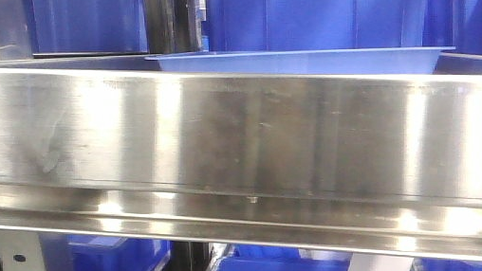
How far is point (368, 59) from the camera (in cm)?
47.7
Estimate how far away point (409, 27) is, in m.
0.706
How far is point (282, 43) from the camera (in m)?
0.738
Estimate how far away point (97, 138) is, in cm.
27.1
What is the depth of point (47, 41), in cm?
77.4
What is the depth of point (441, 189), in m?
0.250
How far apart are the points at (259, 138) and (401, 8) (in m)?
0.544
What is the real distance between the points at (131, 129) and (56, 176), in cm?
5.7
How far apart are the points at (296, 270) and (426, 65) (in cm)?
49.9
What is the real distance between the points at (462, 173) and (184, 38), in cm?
92.0
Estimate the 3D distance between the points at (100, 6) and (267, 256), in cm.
58.6
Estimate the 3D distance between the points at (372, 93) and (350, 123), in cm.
1.9
